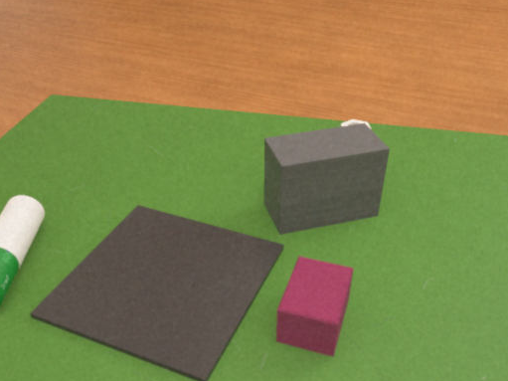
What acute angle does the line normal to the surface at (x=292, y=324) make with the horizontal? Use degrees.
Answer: 0
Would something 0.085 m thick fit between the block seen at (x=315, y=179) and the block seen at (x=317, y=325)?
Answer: no
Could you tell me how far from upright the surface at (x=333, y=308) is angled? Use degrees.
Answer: 90
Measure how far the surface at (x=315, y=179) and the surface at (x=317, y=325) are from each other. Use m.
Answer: 0.089
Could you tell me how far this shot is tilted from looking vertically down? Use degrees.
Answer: 55
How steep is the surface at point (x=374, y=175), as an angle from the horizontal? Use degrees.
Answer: 90
